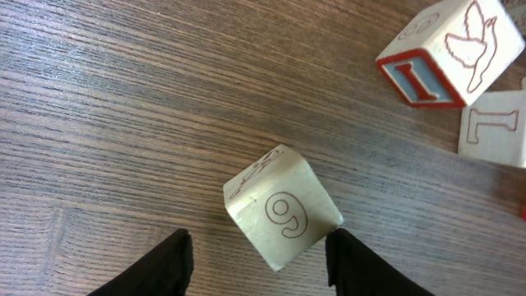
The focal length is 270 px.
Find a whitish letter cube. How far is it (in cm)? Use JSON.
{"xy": [283, 212], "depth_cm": 8.6}
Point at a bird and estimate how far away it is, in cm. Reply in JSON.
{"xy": [472, 49], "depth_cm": 9.0}
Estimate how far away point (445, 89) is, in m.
0.095
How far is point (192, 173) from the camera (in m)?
0.112
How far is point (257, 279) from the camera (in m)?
0.124
